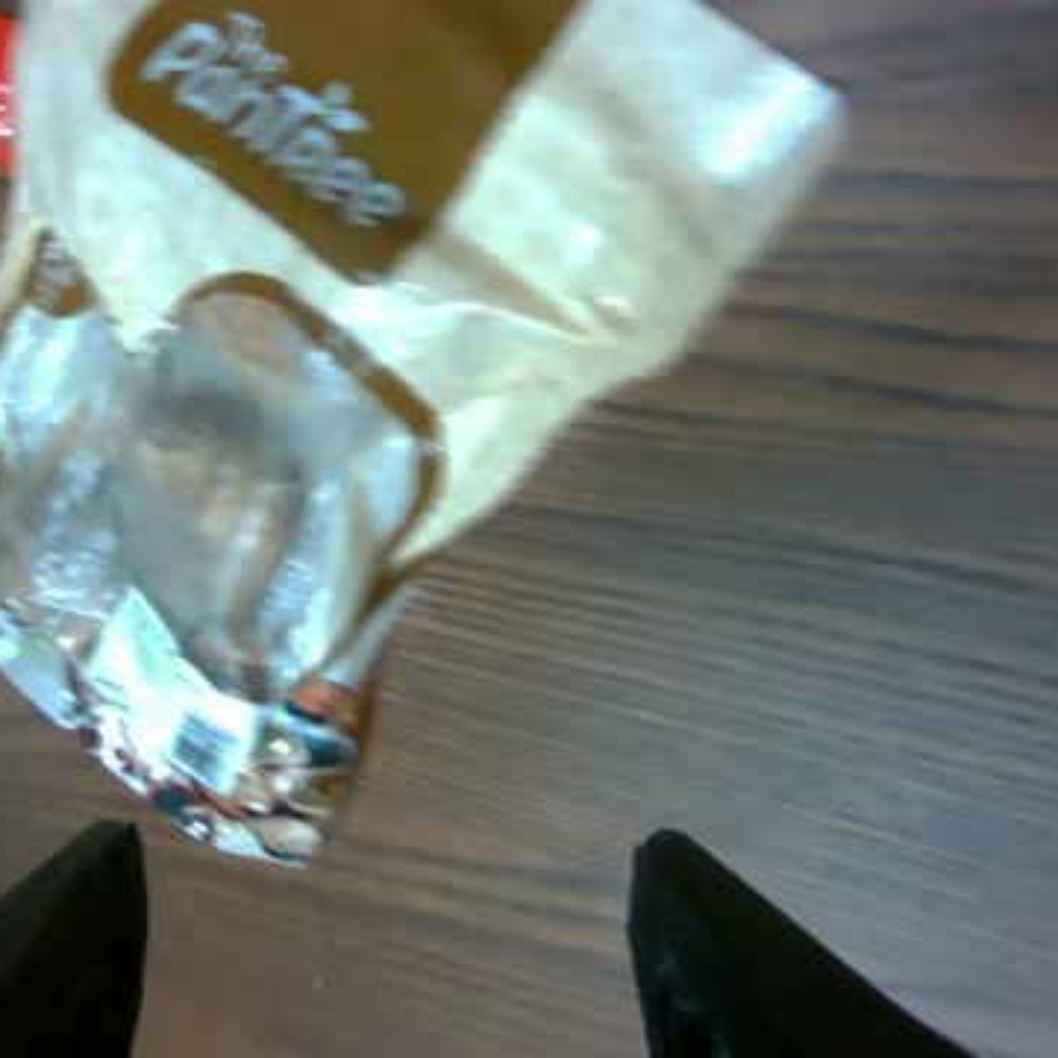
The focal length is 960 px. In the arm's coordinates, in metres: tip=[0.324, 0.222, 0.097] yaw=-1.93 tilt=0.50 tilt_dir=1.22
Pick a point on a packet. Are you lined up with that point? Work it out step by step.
Packet: at (395, 216)
Where the gripper would land: (667, 505)
Offset right in the picture ≈ -0.045 m
Offset up in the picture ≈ 0.052 m
Picture right, in the arm's axes = (cos(yaw), sin(yaw)) = (cos(-1.93), sin(-1.93)) = (-0.352, -0.936)
Picture up, in the arm's axes = (-sin(yaw), cos(yaw)) = (0.936, -0.352)
Move = offset right · picture right + offset up · picture up = -0.045 · (-0.352, -0.936) + 0.052 · (0.936, -0.352) = (0.065, 0.024) m
Goal = tip + move = (0.324, 0.222) + (0.065, 0.024) = (0.389, 0.246) m
Distance to move = √(0.065² + 0.024²) = 0.069 m
Lined up (within 0.02 m)? 0.069 ≥ 0.02, so no
